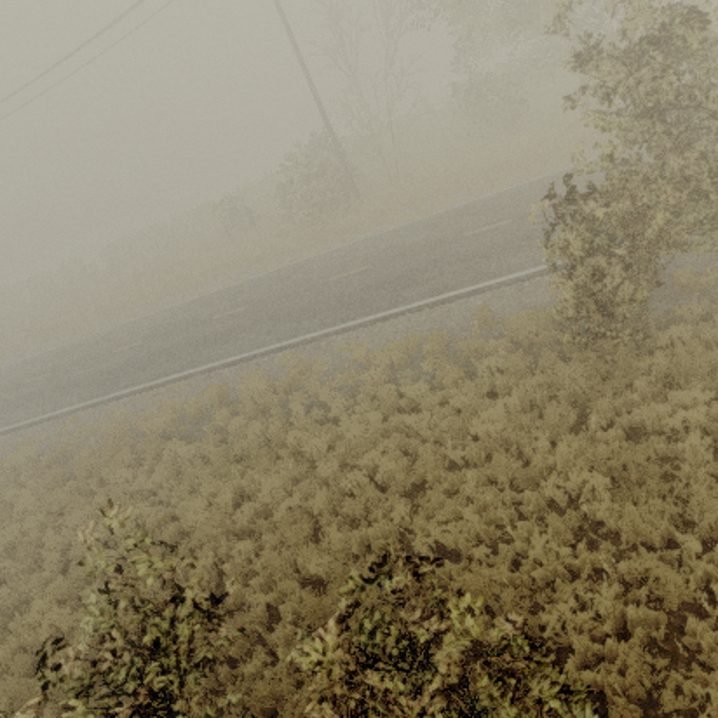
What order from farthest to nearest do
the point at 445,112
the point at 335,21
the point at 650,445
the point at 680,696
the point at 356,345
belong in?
the point at 445,112 → the point at 335,21 → the point at 356,345 → the point at 650,445 → the point at 680,696

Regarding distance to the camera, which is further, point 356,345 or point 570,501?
point 356,345

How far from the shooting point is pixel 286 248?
1022 inches

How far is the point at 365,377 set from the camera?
12.9 metres

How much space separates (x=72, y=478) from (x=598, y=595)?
1458 cm

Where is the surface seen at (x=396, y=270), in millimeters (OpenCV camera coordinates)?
(1233, -2836, 17802)

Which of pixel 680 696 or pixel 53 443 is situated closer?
pixel 680 696

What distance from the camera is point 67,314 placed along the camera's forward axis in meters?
32.2

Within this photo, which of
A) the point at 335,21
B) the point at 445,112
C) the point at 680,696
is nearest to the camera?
the point at 680,696

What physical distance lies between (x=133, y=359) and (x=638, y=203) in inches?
721

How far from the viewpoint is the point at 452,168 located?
84.8 feet

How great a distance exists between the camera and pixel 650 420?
28.3 ft

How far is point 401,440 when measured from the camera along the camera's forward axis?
35.6 ft

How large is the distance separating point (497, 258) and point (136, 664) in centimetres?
1332

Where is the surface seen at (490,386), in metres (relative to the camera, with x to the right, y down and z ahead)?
(2.73, 0.55, 11.38)

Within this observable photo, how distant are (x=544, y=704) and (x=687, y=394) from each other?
671 cm

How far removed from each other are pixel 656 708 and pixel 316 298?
14.8 m

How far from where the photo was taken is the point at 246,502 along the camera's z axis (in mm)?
11219

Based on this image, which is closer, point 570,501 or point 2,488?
point 570,501

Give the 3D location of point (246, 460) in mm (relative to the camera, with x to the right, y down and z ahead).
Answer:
(-2565, 2339, 13015)

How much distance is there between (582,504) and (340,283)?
1268 cm

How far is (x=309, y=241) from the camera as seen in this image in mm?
25605
